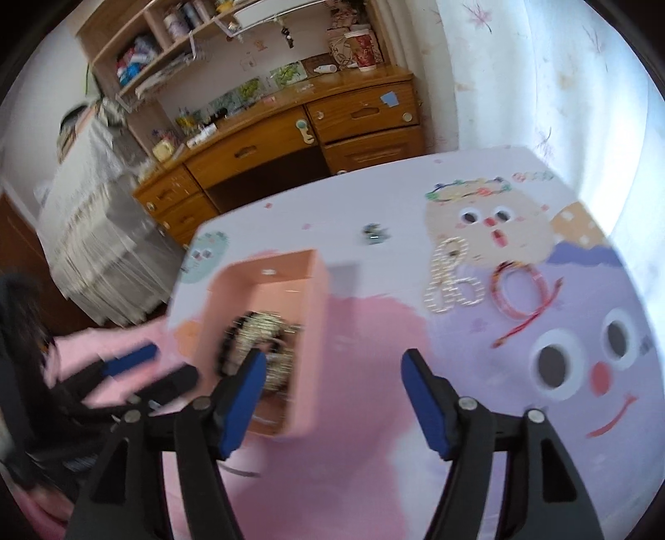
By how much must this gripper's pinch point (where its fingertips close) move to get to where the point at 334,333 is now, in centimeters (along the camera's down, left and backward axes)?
(1.0, 0.1, -11.6)

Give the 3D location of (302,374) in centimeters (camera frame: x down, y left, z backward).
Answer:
(7.1, 2.6, -19.5)

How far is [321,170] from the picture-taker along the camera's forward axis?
84.9 cm

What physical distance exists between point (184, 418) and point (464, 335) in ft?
0.708

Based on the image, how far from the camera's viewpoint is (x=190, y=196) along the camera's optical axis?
2.853 feet

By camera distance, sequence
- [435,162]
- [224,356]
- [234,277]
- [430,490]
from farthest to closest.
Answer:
[435,162] > [234,277] > [224,356] > [430,490]

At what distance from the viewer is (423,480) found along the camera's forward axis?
0.482ft

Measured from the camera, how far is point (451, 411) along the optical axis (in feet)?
0.235

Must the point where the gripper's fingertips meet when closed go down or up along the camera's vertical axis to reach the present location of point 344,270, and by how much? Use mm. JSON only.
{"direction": "up", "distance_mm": 54}

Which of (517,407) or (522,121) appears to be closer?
(517,407)

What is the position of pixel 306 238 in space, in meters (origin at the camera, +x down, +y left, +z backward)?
(-0.063, 0.037, -0.334)

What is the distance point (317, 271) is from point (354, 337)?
7.2 cm

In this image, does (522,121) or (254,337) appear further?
(522,121)

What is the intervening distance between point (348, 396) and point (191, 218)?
1066 mm

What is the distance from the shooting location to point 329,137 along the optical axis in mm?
717

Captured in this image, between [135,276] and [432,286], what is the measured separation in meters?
1.499

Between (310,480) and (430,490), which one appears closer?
(430,490)

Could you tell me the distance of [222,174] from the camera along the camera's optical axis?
31.81 inches

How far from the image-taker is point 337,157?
30.71 inches

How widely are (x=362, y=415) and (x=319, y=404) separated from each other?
0.133 feet

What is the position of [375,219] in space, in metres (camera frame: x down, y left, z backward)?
(-0.085, -0.053, -0.314)

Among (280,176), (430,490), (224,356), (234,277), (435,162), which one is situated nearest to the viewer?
(430,490)

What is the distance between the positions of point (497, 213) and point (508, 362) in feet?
0.611

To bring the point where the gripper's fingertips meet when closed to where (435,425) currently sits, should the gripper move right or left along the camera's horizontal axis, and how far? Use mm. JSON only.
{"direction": "right", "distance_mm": 33}

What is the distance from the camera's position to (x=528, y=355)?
17.0cm

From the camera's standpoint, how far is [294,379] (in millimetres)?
182

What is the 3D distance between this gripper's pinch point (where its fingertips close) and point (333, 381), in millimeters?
103
